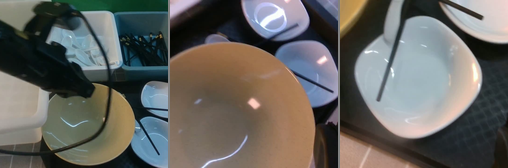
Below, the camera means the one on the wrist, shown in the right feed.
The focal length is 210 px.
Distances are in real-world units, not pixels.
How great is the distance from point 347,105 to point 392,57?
0.080 meters

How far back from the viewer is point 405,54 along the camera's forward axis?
26.6 centimetres

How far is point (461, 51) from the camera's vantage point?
0.246 metres

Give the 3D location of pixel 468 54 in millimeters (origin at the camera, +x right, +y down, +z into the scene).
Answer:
(52, -34, 244)

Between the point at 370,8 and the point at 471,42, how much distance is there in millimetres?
145

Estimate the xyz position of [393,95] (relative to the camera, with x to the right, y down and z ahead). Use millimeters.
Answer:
(-36, 14, 250)

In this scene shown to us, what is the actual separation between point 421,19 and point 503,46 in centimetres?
11.1

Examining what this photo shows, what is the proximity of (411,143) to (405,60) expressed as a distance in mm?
101

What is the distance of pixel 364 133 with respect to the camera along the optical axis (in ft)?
0.823

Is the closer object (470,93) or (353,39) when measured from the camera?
(470,93)

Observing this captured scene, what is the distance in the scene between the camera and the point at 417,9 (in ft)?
0.966

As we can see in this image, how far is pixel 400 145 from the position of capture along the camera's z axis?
0.244 meters

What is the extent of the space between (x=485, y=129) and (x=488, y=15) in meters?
0.151

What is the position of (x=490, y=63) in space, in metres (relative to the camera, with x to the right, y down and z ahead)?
(0.085, -0.026, 0.266)

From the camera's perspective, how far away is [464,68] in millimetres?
249

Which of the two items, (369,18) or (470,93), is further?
(369,18)

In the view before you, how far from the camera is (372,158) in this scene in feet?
0.794

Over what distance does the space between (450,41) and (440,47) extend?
1.6 centimetres

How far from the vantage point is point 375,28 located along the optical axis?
0.951ft

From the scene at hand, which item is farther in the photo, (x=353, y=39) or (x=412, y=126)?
(x=353, y=39)

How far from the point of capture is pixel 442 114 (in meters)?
0.239
